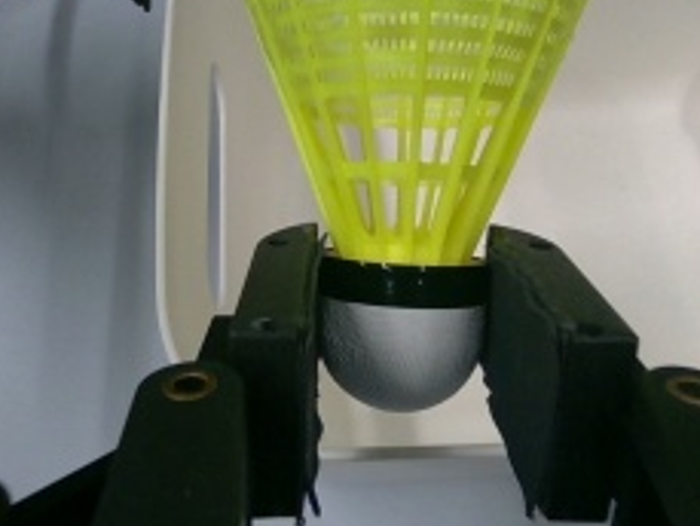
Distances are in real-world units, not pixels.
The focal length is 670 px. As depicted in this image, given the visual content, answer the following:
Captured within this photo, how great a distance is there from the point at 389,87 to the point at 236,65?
6.37 inches

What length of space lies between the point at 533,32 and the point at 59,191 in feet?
0.935

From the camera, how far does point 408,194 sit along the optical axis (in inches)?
3.46

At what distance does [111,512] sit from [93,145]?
0.302 metres

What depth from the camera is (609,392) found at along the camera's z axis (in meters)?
0.074

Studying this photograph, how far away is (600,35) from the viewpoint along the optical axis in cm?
28.8

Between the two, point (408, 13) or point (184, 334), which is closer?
point (408, 13)

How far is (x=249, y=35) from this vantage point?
240 millimetres

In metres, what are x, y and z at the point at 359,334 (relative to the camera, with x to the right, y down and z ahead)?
(0.001, 0.010, 0.094)

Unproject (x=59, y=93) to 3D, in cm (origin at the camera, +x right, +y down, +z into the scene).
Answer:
(-15.0, -8.8, 33.5)

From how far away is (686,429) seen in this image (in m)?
0.064

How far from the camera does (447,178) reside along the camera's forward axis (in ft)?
0.288

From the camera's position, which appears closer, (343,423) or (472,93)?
(472,93)

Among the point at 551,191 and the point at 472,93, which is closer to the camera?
the point at 472,93

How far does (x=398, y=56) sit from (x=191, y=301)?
0.089m

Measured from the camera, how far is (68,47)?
345mm

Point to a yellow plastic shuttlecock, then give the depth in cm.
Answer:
[423,59], 8.1 cm

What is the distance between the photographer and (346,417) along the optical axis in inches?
10.63
